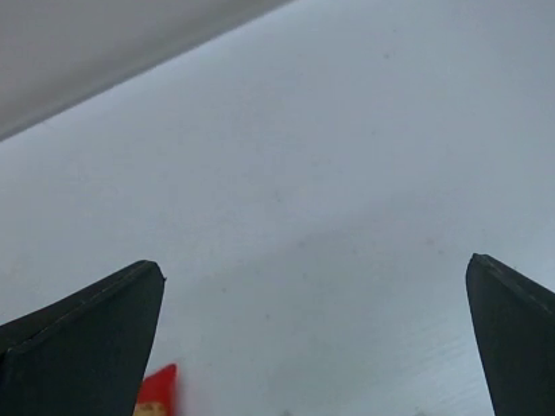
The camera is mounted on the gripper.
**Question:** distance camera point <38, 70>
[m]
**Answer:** Approximately 0.64 m.

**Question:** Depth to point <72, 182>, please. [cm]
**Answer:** Depth: 59 cm.

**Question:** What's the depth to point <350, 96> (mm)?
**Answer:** It's 503 mm away.

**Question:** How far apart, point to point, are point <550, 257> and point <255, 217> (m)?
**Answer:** Looks like 0.25 m.

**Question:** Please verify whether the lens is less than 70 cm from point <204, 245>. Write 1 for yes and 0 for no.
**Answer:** 1

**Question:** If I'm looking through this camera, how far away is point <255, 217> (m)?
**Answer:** 0.48 m or so.

